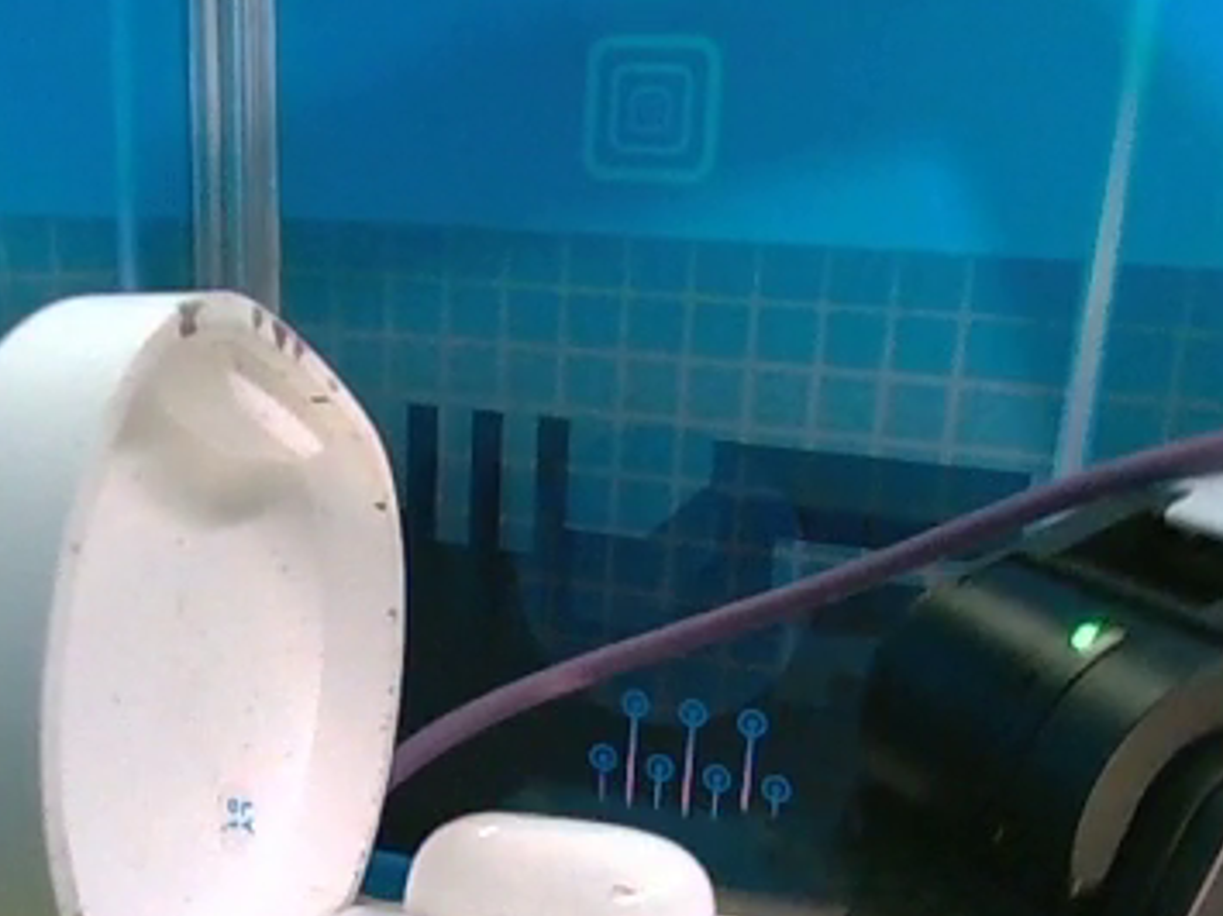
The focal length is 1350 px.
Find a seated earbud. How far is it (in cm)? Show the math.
Pixel: (501, 883)
Edge pixels: (413, 875), (715, 900)
Size in the image = √((715 − 413)² + (900 − 875)²) = 303 px
True size ≈ 2.0 cm
Depth = focal length × true size / size in the image = 1350 × 2.0 / 303 = 8.9 cm
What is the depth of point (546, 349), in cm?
78.9
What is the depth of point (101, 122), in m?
0.727
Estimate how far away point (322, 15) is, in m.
0.779
